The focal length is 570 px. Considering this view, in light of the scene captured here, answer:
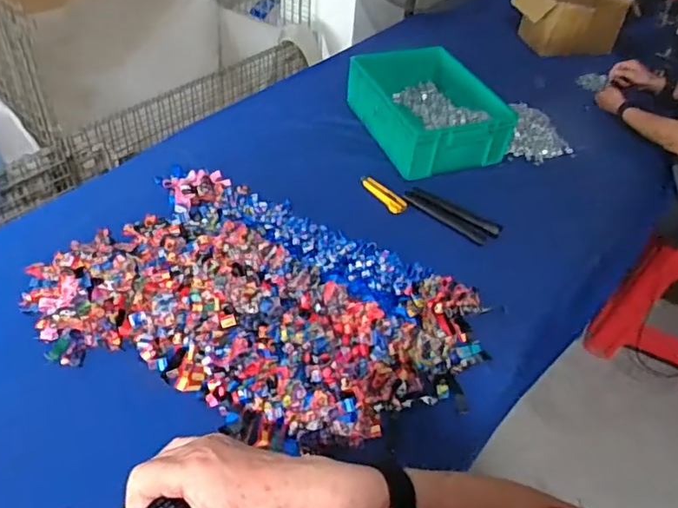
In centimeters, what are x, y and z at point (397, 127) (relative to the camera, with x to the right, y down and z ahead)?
(14.8, -32.3, 142.6)

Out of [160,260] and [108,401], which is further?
[160,260]

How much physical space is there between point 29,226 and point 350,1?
1608 millimetres

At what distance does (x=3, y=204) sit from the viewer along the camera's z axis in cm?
175.0

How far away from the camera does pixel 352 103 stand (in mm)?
1603

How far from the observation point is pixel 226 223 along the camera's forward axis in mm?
1242

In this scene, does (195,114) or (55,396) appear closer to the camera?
(55,396)

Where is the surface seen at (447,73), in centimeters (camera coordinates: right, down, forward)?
(31.4, -52.4, 161.6)

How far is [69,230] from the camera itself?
1226 millimetres

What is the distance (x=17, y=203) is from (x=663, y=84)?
2.061m

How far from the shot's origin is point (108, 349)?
1018 millimetres

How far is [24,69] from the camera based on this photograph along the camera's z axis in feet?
5.322

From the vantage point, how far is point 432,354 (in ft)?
3.470

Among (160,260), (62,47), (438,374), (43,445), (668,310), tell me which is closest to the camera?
(43,445)

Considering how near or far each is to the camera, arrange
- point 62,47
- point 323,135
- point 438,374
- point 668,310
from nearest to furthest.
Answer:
point 438,374
point 323,135
point 668,310
point 62,47

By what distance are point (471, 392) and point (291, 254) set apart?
445 millimetres

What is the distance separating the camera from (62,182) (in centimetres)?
187.3

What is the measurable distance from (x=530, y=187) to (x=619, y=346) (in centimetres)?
78.3

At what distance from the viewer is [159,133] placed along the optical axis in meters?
2.078

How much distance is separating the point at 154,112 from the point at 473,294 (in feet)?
4.642

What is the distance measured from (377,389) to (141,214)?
2.161 ft

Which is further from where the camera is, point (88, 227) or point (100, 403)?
point (88, 227)

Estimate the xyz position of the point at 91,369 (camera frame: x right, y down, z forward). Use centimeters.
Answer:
(-42.7, 19.8, 99.2)
